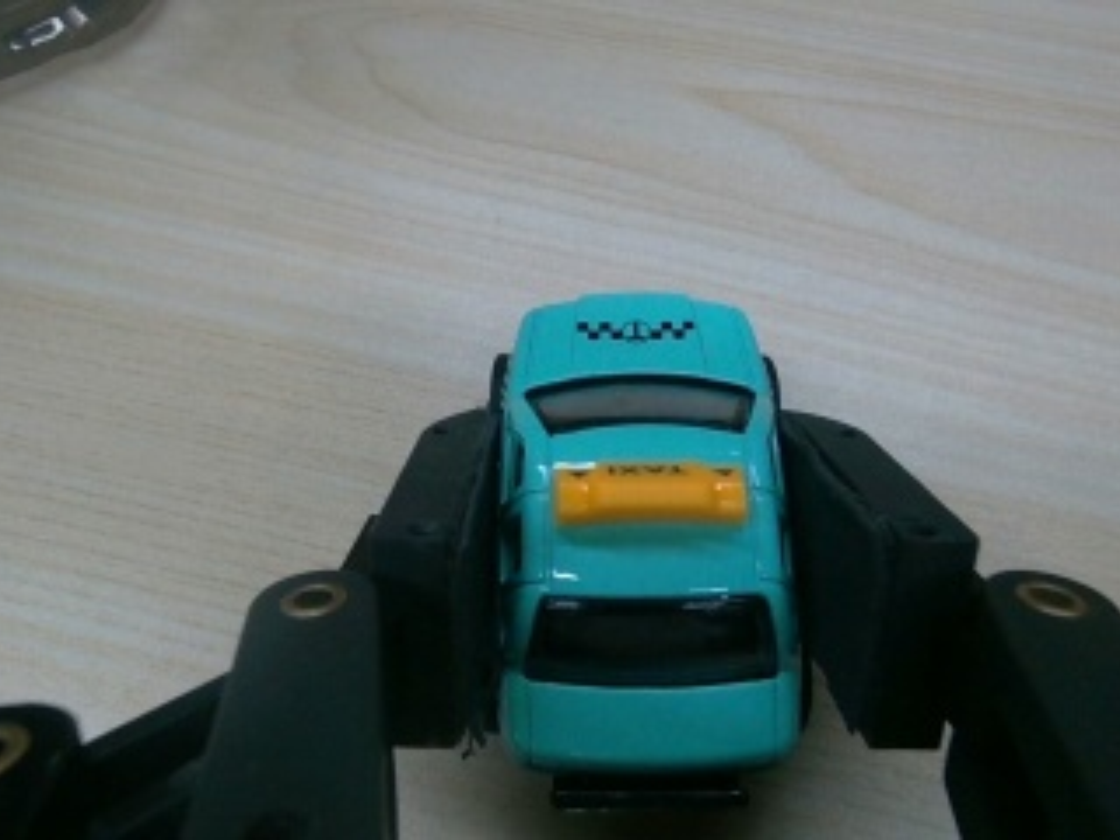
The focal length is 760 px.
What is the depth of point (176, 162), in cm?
14.4
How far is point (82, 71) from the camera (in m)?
0.153
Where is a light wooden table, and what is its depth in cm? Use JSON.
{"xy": [183, 316], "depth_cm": 13.1}
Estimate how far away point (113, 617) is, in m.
0.111
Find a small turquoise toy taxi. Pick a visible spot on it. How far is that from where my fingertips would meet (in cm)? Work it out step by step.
Where the fingertips would meet: pixel (632, 463), depth ≈ 11.2 cm
Small turquoise toy taxi: pixel (642, 540), depth ≈ 8.0 cm
Forward = object depth - fingertip depth = 8.0 - 11.2 = -3.2 cm
Right of the fingertips ≈ -0.2 cm
Down from the fingertips ≈ 0.6 cm
Total distance = √(forward² + right² + down²) = √((-3.2)² + (-0.2)² + 0.6²) = 3.3 cm
